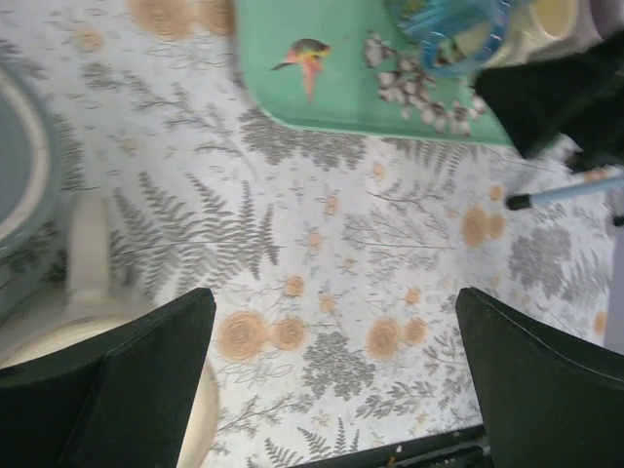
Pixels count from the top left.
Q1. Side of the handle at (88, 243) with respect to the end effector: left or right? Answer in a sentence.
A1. Compared with the jaws, the handle at (88, 243) is off to the left.

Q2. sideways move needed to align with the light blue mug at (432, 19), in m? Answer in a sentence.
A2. Compared with the fingertips, the light blue mug at (432, 19) sits off to the side by 0.077m to the right.

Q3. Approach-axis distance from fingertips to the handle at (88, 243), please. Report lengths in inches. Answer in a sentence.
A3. In the gripper's forward direction, the gap from the tips to the handle at (88, 243) measures 1.5in.

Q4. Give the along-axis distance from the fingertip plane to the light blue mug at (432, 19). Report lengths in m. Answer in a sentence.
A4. Looking down the gripper's axis, the fingertips are behind the light blue mug at (432, 19) by 0.289m.

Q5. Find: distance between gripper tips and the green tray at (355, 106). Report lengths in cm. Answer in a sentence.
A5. The gap from the gripper tips to the green tray at (355, 106) is around 26.0cm.

